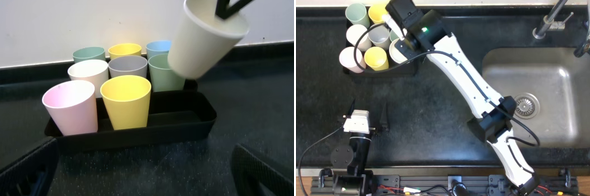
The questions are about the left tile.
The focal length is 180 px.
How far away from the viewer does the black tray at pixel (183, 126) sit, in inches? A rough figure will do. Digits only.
10

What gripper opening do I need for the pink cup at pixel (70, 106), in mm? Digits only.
66

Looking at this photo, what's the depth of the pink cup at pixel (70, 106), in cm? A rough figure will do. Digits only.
24

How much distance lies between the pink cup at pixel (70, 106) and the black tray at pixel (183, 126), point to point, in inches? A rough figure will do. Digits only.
6

